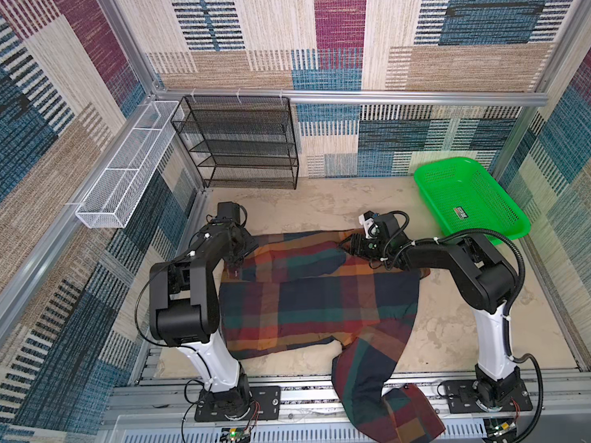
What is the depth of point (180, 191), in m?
1.129
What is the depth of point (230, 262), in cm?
87.3
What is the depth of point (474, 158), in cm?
121.2
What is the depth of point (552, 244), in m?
0.964
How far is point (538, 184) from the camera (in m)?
1.022
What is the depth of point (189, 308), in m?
0.493
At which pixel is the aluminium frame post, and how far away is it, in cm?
(539, 93), 96.3 cm
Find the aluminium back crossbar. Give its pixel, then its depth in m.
(539, 97), 0.963 m
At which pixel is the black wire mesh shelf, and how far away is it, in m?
(232, 141), 1.128 m
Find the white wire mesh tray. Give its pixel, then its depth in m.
(117, 193), 0.731 m
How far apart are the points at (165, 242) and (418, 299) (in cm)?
83.1
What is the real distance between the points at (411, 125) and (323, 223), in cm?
47.1
